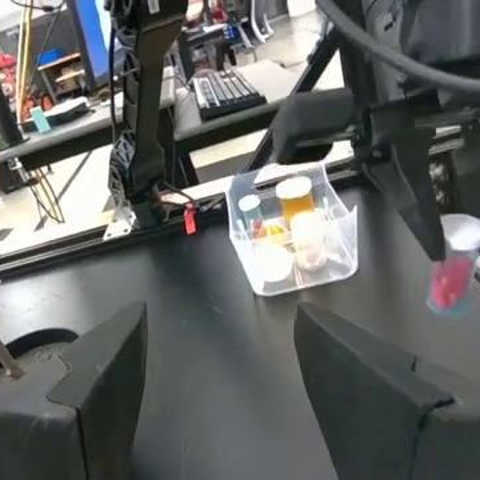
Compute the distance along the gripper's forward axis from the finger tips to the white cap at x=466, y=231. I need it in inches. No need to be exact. About 5 in
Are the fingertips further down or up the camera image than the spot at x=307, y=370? Up
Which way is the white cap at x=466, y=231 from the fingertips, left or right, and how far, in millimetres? Right: 152 mm
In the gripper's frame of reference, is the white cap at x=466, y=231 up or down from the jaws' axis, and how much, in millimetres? Down: 22 mm
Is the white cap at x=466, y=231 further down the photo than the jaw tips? No
